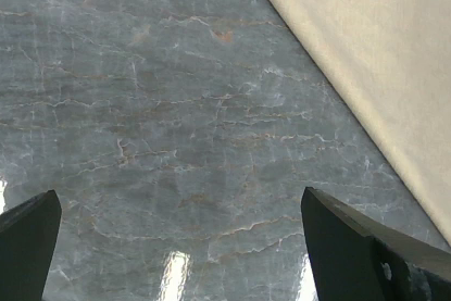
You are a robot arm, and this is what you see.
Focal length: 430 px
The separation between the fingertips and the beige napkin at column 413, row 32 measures 42.3 cm.
